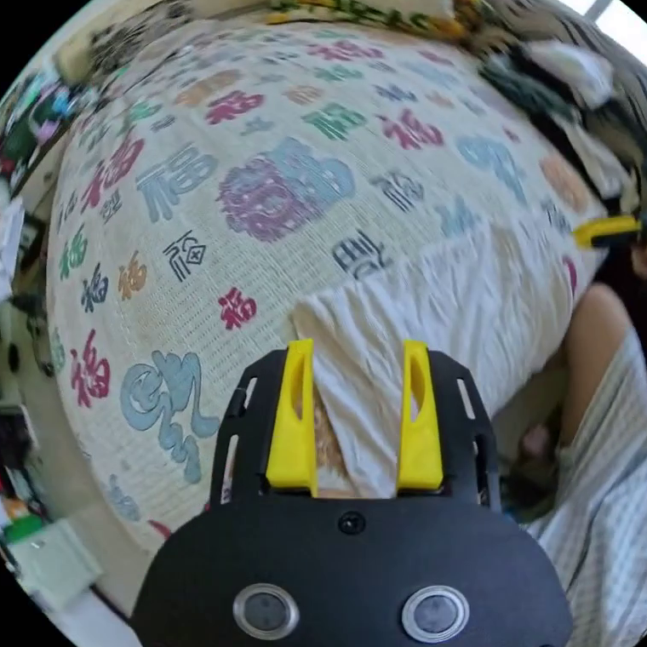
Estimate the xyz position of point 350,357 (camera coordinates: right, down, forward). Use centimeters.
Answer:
(2.7, 3.4, 24.2)

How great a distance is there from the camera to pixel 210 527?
1.69 inches

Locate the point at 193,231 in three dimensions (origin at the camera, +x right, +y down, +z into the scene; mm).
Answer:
(-168, -116, 273)

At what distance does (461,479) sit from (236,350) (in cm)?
23.7

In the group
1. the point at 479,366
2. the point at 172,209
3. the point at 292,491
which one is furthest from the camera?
the point at 172,209

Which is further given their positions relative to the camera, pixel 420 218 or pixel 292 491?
pixel 420 218

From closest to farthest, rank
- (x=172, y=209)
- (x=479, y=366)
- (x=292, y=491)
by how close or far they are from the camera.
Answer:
(x=292, y=491) → (x=479, y=366) → (x=172, y=209)

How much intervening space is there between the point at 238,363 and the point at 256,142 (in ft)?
1.045

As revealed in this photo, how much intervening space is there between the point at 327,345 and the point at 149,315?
0.737 feet

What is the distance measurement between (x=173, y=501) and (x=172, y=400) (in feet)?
0.437

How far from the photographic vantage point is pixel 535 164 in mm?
293

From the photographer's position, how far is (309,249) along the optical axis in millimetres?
264

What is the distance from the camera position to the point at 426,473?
0.056 m

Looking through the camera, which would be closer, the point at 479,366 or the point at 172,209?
the point at 479,366

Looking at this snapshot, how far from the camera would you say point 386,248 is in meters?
0.260

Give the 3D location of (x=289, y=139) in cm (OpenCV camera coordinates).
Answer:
(-5.9, -27.4, 29.7)

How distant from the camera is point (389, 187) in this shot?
275 millimetres

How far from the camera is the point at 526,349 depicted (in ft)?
0.784

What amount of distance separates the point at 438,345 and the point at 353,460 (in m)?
0.151

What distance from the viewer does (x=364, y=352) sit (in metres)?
0.241

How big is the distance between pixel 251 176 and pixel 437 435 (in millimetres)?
350

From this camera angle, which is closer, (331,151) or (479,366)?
(479,366)

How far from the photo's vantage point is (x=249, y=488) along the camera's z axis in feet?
0.189
